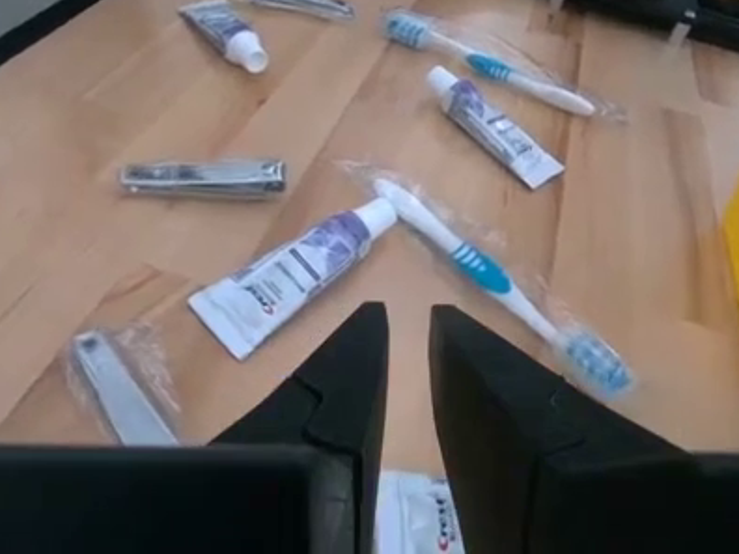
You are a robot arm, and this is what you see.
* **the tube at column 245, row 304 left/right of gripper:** left
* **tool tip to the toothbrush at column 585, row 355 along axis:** 0.121 m
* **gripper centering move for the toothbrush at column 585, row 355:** 0.082 m to the right / 0.085 m down
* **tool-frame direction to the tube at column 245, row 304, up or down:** down
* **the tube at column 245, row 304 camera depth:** 0.256 m
